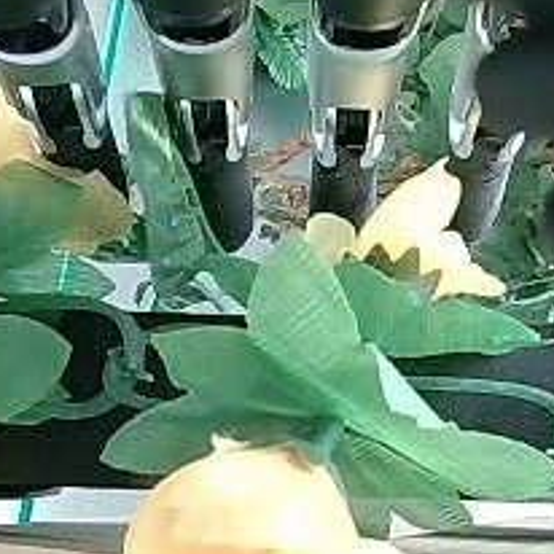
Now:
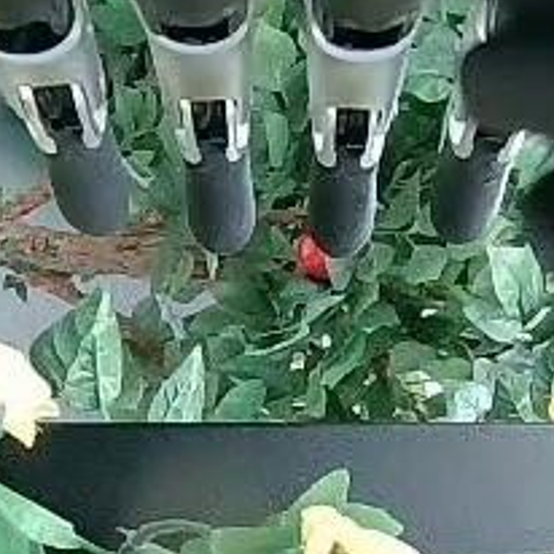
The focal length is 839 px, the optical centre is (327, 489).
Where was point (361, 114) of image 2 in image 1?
on the gripper
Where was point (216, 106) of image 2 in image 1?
on the gripper
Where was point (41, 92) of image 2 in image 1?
on the gripper
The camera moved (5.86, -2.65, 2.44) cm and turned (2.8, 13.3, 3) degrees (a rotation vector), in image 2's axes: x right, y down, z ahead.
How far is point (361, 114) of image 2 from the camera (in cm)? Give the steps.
In image 1: it moves with the camera, so can't triangulate
Depth ≈ 15.7 cm
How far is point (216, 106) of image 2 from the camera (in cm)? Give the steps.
In image 1: it moves with the camera, so can't triangulate
Depth ≈ 15.8 cm
